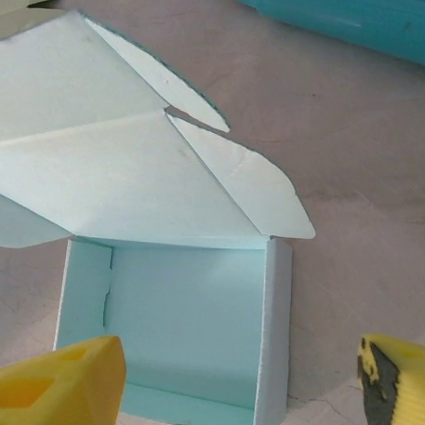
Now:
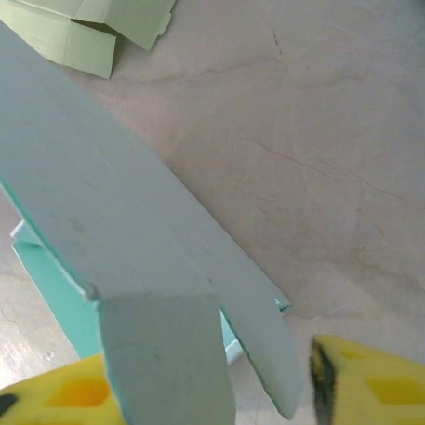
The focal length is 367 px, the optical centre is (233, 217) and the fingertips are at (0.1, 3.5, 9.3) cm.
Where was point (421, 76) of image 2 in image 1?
[267, 55]
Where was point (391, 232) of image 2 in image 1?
[294, 167]
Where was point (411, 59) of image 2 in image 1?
[256, 47]
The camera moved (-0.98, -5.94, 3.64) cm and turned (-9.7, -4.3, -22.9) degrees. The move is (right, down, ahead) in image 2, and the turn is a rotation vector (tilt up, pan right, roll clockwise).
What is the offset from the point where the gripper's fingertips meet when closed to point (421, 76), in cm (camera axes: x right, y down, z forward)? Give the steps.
In image 1: (267, 55)
Lens distortion: small
With the camera's turn undone = (267, 55) rotated by (9.7, 4.3, 22.9) degrees = (379, 8)
Disparity in y = 8 - 76 = -68 px
Pixels from centre = 8 - 217 = -209 px
Depth = (focal length · move down - pixels from centre · move ahead) / disparity = (367 · (-5.94) - (-209) · 3.64) / (-68) = (-2179.98 - (-760.76)) / (-68) = -1419.22 / (-68) = 20.9 cm
Right of the camera = (x - centre x) · depth / focal length = (421 - 233) · 20.9 / 367 = 10.7 cm
Down from the camera = (y - centre y) · depth / focal length = (76 - 217) · 20.9 / 367 = -8.0 cm
From the fingertips = (right, down, depth) - fingertips = (10.7, -8.0, 20.9) - (0.1, 3.5, 9.3) = (10.6, -11.5, 11.6) cm
Would closing now pinch that exact spot? no
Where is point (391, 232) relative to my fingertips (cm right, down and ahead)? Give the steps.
In image 1: (294, 167)
Lens distortion: small
With the camera's turn undone = (294, 167) rotated by (9.7, 4.3, 22.9) degrees = (353, 137)
Disparity in y = 137 - 232 = -95 px
Pixels from centre = 137 - 217 = -80 px
Depth = (focal length · move down - pixels from centre · move ahead) / disparity = (367 · (-5.94) - (-80) · 3.64) / (-95) = (-2179.98 - (-291.2)) / (-95) = -1888.78 / (-95) = 19.9 cm
Right of the camera = (x - centre x) · depth / focal length = (391 - 233) · 19.9 / 367 = 8.6 cm
Down from the camera = (y - centre y) · depth / focal length = (232 - 217) · 19.9 / 367 = 0.8 cm
From the fingertips = (right, down, depth) - fingertips = (8.6, 0.8, 19.9) - (0.1, 3.5, 9.3) = (8.5, -2.7, 10.6) cm
Would closing now pinch that exact spot? no
